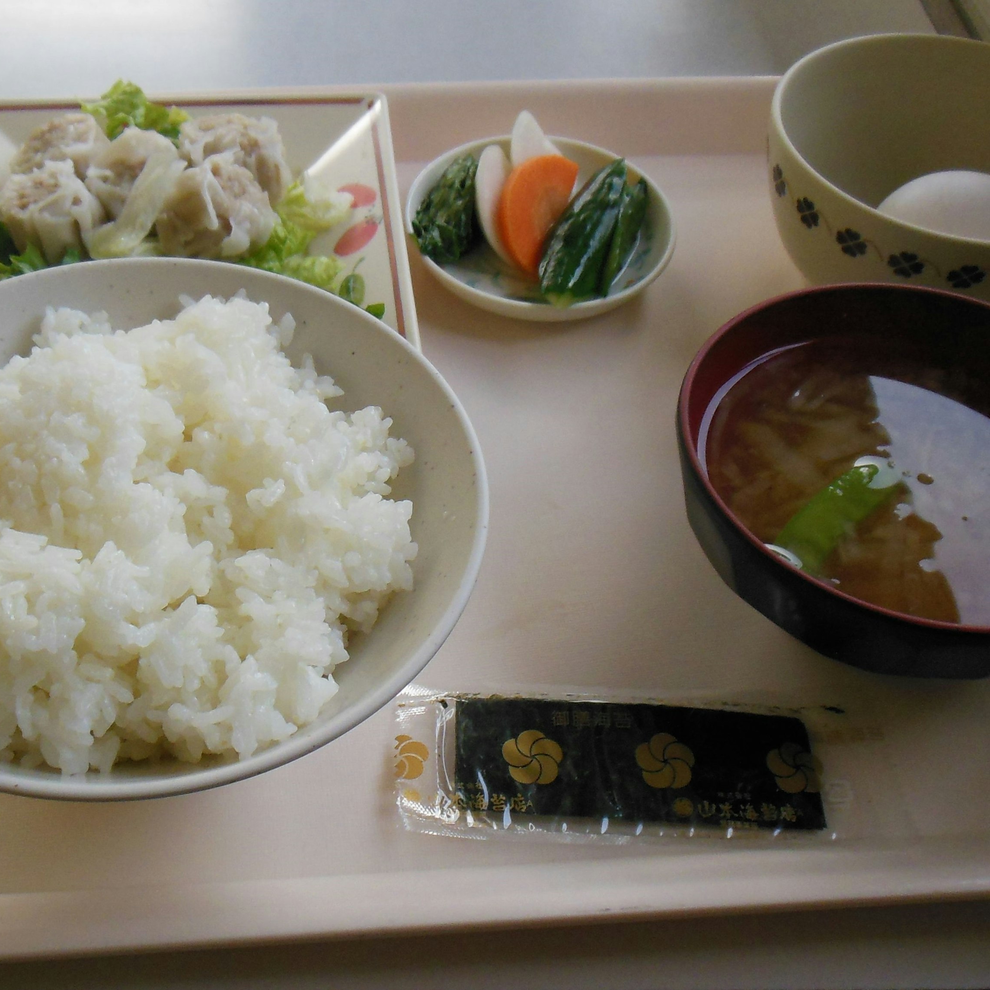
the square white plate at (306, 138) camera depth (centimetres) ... 38.6
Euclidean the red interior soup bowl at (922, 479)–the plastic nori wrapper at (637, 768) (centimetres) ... 10.0
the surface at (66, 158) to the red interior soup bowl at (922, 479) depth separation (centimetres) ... 8.2
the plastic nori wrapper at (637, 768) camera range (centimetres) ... 25.1
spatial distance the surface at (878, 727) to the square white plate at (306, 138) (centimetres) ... 26.3
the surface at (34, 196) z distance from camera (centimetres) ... 33.8
